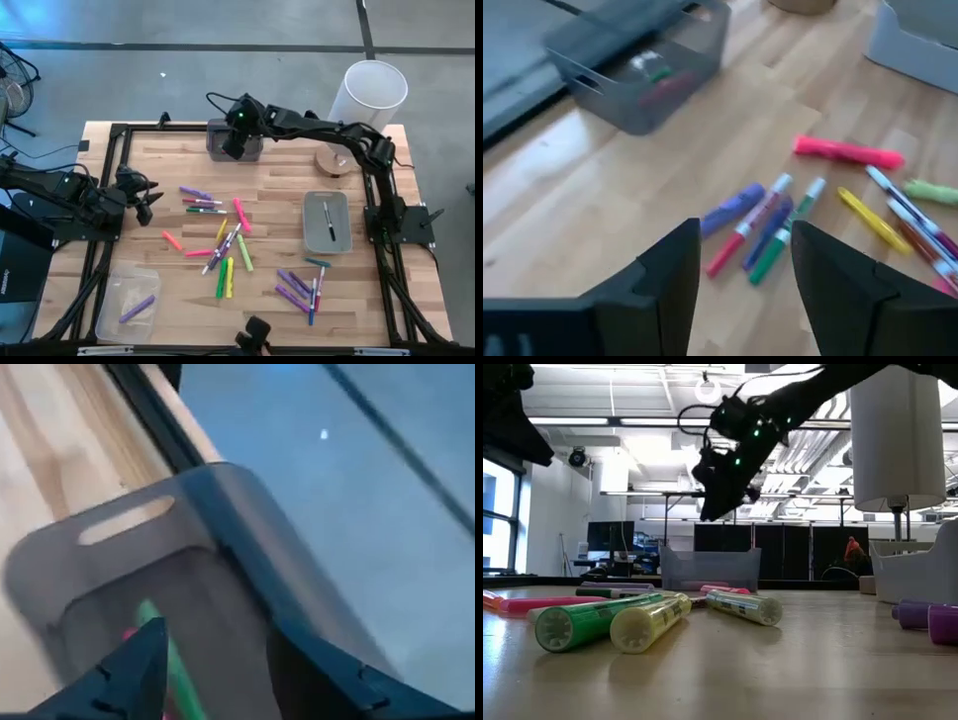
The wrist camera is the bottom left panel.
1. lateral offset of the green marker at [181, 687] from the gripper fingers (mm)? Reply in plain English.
Close to 14 millimetres left.
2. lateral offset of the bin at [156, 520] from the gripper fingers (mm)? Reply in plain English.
That's 32 millimetres left.
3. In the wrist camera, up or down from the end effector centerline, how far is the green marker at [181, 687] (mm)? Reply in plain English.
You need 91 millimetres down.
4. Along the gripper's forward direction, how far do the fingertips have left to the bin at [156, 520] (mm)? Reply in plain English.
Approximately 175 millimetres.
